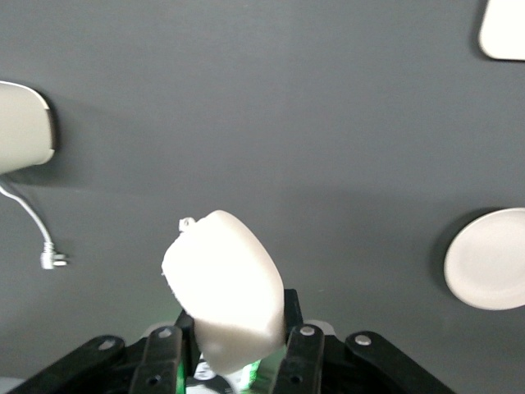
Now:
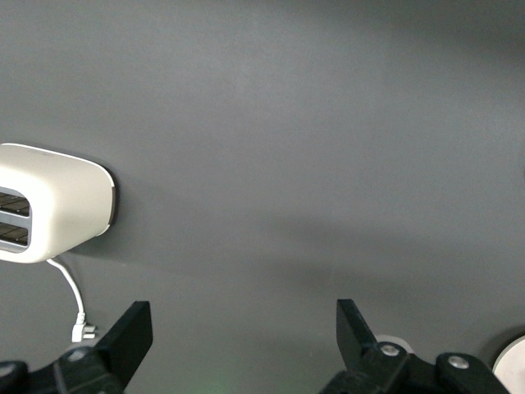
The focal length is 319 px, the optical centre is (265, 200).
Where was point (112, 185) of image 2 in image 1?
[46, 107]
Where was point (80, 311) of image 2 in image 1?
[47, 241]
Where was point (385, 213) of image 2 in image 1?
[325, 101]
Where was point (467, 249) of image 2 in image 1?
[416, 132]
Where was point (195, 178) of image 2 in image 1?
[127, 90]
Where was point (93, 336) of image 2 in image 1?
[64, 263]
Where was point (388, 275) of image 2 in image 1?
[337, 169]
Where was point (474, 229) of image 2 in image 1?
[422, 108]
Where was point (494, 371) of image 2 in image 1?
[451, 255]
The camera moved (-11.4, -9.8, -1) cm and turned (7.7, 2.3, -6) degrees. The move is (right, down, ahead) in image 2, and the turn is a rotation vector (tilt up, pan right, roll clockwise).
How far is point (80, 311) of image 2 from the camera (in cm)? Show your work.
Same point in image 1: (47, 241)
Lens distortion: small
Corrected for the turn = (47, 241) rotated by (-7.7, -2.3, 6) degrees = (17, 262)
Shift in x = 17 - 80 = -63 px
Pixels from centre = 17 - 265 = -248 px
Depth = (focal length * move right - pixels from centre * move ahead) / shift = (319 * (-11.4) - (-248) * (-1)) / (-63) = (-3636.6 - 248) / (-63) = -3884.6 / (-63) = 61.7 cm
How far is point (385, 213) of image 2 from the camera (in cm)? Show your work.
Same point in image 1: (325, 101)
Lens distortion: small
Corrected for the turn = (325, 101) rotated by (-7.7, -2.3, 6) degrees = (318, 153)
Shift in x = 318 - 385 = -67 px
Pixels from centre = 318 - 265 = 53 px
Depth = (focal length * move right - pixels from centre * move ahead) / shift = (319 * (-11.4) - 53 * (-1)) / (-67) = (-3636.6 - (-53)) / (-67) = -3583.6 / (-67) = 53.5 cm
